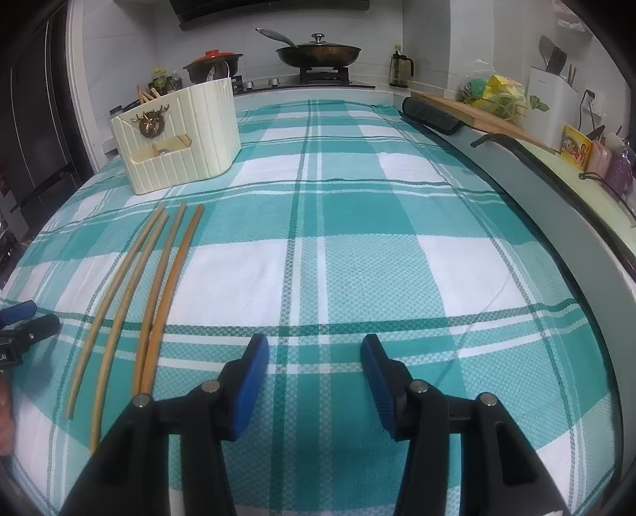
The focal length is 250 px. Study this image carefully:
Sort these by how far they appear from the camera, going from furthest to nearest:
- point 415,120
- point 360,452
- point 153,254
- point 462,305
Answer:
point 415,120 → point 153,254 → point 462,305 → point 360,452

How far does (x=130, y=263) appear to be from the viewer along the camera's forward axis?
0.555 feet

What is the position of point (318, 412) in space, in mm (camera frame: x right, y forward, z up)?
(2, 99, -63)

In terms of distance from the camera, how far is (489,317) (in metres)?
0.12

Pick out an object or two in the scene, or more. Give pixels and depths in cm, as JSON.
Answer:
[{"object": "holder", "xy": [179, 139], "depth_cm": 21.9}, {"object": "chopsticks", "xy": [158, 286], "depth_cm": 14.9}]

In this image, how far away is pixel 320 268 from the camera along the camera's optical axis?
0.520ft

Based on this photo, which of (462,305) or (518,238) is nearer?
(462,305)

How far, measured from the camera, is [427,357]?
11.3cm

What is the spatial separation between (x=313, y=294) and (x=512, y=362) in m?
0.13

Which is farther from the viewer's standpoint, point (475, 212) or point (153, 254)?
point (475, 212)

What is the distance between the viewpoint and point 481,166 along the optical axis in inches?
9.99

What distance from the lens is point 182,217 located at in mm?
207

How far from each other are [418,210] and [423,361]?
141 mm

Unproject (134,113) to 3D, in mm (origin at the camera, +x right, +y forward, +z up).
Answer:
(-210, 178, 188)

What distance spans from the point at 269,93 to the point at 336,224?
593 millimetres

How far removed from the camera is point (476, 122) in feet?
0.79

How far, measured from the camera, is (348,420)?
96 mm

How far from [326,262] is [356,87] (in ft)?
2.40
